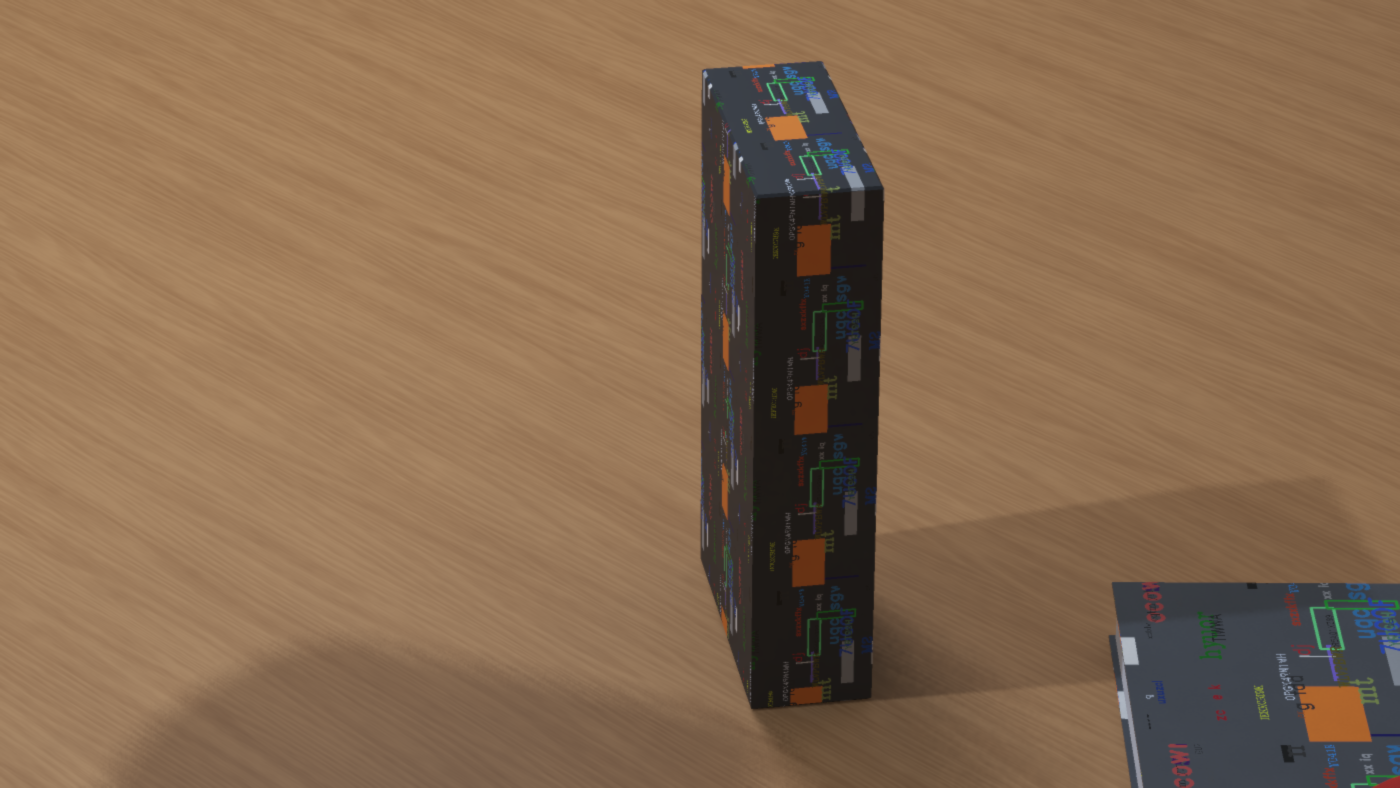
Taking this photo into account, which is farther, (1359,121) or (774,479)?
(1359,121)

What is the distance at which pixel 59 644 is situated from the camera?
1.296m

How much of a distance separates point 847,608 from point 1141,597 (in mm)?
97

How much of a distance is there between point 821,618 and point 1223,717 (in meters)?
0.124

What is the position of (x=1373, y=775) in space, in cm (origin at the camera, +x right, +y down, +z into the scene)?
(19.4, 11.0, 119.6)

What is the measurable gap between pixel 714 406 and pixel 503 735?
12.3 centimetres

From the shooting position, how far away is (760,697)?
4.139 ft

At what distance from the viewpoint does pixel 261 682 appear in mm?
1277

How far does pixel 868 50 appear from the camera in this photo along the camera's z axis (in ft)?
5.580

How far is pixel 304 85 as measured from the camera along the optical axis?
1.669 m

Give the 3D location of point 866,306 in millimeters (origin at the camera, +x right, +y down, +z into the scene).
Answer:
(48, -25, 1204)

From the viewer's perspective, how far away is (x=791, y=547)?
48.74 inches

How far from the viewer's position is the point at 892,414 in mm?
1428

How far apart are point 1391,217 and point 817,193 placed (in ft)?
1.456

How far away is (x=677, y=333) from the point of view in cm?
148.1

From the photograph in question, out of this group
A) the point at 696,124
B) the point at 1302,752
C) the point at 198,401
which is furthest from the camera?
the point at 696,124

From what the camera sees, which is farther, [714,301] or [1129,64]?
[1129,64]
